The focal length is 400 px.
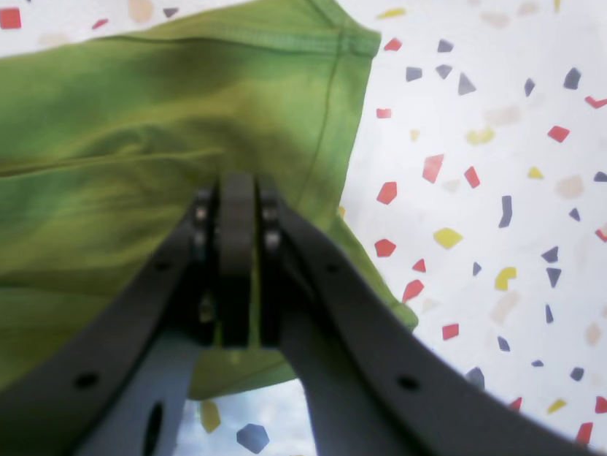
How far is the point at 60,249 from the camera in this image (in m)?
0.142

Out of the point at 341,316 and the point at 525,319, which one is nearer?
the point at 341,316

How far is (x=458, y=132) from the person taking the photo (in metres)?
0.199

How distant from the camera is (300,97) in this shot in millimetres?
159

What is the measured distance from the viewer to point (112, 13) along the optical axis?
0.170m

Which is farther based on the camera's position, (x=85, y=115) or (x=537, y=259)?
(x=537, y=259)

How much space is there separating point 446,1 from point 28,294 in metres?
0.222

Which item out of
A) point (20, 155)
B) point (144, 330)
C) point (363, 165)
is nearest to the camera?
point (144, 330)

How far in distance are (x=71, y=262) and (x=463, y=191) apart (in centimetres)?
17.5

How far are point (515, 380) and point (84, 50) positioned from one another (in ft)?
0.794

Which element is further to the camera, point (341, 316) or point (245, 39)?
point (245, 39)

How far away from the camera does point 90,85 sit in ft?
0.475

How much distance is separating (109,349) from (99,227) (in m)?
0.100

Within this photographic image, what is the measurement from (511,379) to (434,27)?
170 mm

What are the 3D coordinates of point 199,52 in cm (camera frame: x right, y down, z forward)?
(-4.1, -6.8, 15.2)

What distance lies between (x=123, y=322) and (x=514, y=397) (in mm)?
204

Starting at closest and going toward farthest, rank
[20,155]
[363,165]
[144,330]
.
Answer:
[144,330] → [20,155] → [363,165]

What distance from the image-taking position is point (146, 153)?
0.149 m

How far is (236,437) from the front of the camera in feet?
0.598

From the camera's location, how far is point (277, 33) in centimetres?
15.7

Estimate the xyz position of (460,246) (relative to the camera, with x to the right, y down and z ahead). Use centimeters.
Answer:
(7.3, 0.9, 20.1)

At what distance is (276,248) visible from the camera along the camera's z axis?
9.4 cm

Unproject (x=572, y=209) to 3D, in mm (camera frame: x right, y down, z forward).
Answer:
(126, -8, 210)
